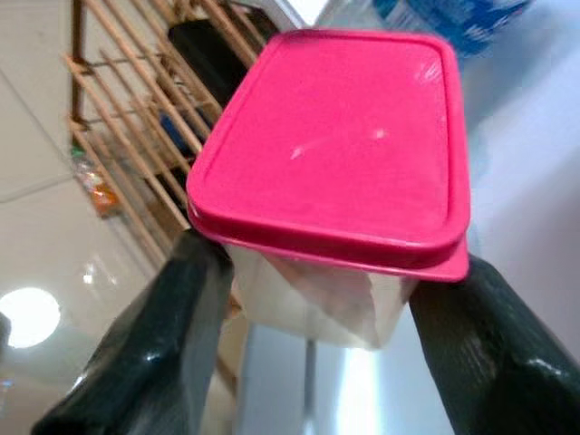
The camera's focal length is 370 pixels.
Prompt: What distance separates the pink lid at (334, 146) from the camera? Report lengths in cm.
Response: 9.1 cm or so.

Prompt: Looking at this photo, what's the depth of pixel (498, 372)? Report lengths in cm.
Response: Close to 6.2 cm.

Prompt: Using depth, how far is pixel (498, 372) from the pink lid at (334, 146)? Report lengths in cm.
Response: ~5.8 cm

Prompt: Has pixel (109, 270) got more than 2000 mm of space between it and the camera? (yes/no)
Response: no

